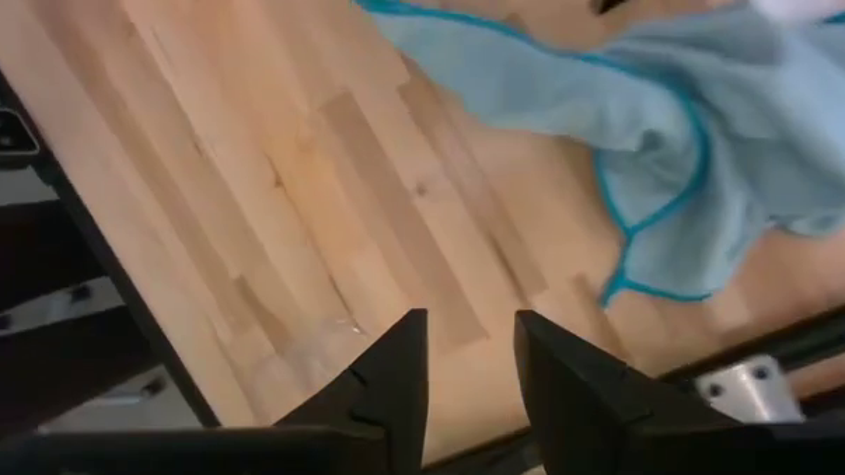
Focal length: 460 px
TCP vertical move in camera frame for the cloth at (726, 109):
up
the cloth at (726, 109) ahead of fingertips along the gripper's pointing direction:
186 millimetres
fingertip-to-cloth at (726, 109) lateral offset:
right: 161 millimetres
